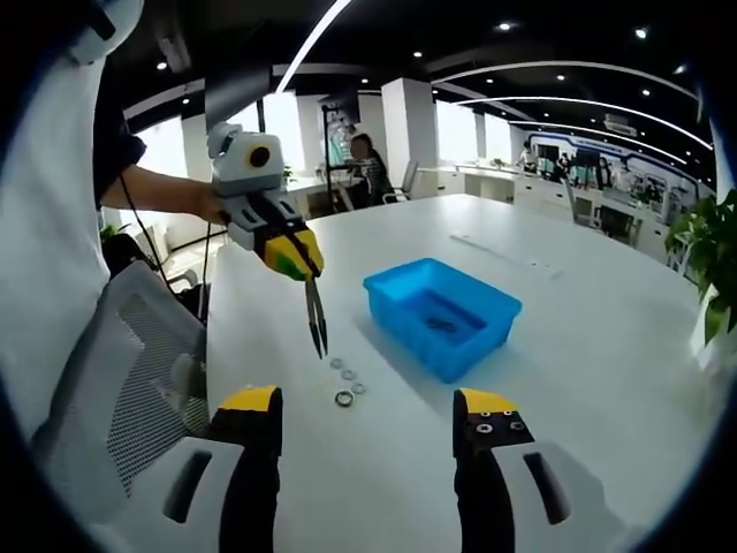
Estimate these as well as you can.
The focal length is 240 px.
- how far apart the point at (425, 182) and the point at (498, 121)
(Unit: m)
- Looks like 3.73m.
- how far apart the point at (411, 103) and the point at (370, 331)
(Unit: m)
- Looks like 4.53m.
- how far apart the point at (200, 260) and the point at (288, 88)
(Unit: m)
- Looks like 3.32m.
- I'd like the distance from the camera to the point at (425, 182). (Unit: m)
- Roughly 3.40m from the viewpoint.
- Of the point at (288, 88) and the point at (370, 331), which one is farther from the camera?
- The point at (288, 88) sits farther back.
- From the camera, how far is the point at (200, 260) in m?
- Approximately 2.75m.
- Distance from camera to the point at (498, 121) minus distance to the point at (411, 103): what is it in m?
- 1.16m farther.
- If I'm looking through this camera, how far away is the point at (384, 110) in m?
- Its depth is about 3.81m.
